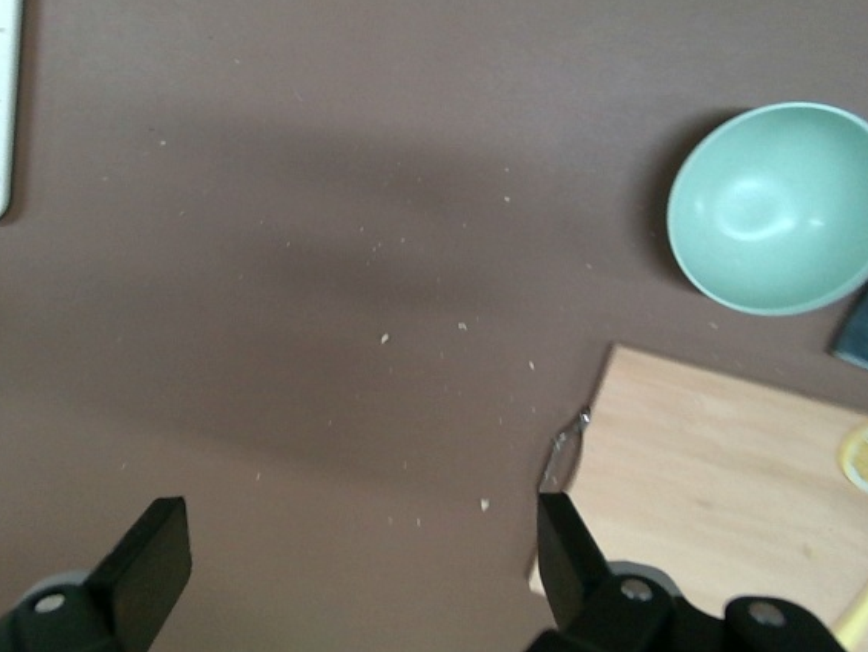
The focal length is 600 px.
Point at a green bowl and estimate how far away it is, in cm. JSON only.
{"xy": [779, 201], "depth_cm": 40.3}
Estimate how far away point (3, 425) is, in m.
0.605
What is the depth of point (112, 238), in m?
0.526
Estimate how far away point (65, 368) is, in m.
0.571
